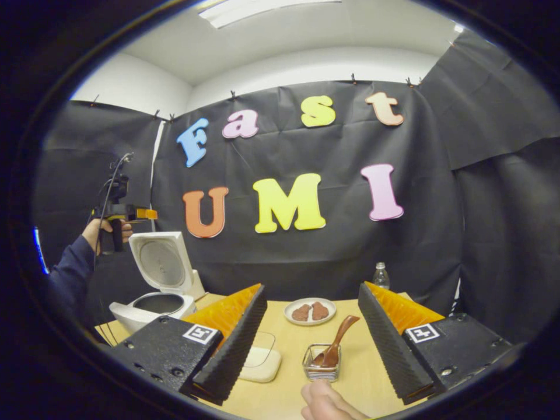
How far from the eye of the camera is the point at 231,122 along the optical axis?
100.3 centimetres

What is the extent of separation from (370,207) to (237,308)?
0.800 m

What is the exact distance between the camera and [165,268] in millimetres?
506

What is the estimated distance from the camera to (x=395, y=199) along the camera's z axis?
740 millimetres

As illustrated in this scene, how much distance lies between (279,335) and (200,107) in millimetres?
1534

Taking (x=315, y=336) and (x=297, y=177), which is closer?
(x=315, y=336)

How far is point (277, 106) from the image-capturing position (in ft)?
3.074

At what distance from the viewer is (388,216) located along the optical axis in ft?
2.431

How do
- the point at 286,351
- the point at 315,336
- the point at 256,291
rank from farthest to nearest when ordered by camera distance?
the point at 315,336, the point at 286,351, the point at 256,291

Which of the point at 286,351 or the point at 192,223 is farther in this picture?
the point at 192,223

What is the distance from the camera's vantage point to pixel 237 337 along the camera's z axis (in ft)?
0.250

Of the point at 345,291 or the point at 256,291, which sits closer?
the point at 256,291

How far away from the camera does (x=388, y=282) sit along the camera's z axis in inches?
19.54

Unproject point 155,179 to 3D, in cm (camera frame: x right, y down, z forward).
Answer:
(-84.0, -22.4, 103.0)

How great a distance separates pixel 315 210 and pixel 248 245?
0.383 meters

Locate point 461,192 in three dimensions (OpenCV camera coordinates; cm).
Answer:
(86.5, -10.4, 58.8)

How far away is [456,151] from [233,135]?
1.208 meters

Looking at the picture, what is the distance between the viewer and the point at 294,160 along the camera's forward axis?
0.907m

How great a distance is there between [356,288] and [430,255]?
41.4 centimetres

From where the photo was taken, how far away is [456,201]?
0.615 metres

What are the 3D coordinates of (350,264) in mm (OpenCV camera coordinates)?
(312, 283, 780)

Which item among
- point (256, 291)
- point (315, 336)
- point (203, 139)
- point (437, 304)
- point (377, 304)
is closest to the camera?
point (377, 304)

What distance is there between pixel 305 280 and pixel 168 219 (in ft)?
2.881
